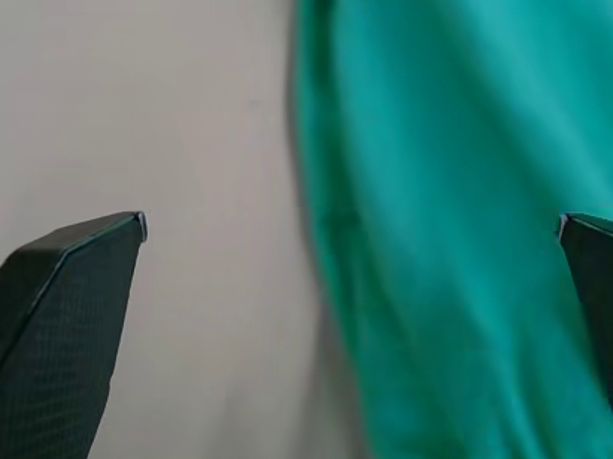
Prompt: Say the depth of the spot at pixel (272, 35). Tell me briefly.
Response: Its depth is about 0.198 m.

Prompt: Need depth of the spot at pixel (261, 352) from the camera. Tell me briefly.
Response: Estimated at 0.146 m.

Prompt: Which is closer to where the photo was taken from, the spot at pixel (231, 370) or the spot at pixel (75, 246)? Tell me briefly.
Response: That would be the spot at pixel (75, 246).

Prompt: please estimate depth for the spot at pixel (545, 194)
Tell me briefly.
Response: About 0.143 m from the camera.

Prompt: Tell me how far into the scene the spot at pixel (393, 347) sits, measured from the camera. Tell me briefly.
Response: It's 0.142 m away.

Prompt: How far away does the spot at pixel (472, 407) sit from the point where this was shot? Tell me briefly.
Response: Approximately 0.129 m.

